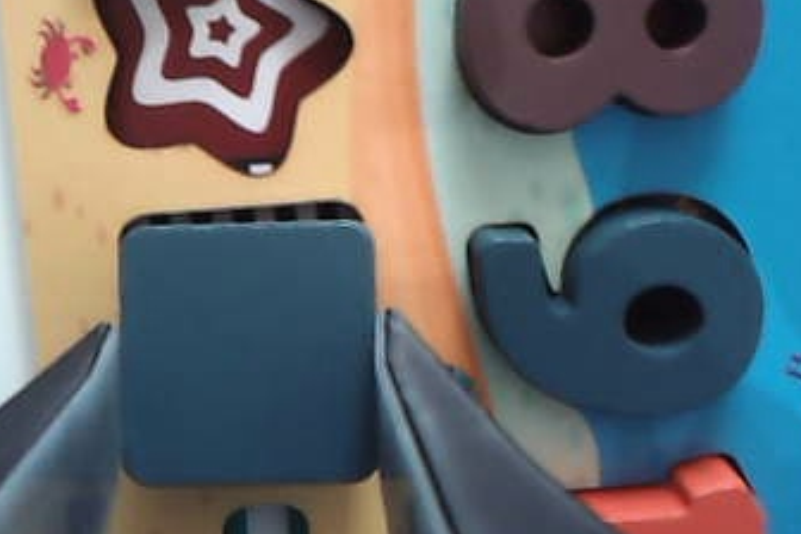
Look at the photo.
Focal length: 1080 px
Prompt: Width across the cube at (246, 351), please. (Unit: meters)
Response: 0.031 m.

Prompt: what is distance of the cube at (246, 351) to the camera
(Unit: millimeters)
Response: 131 mm.

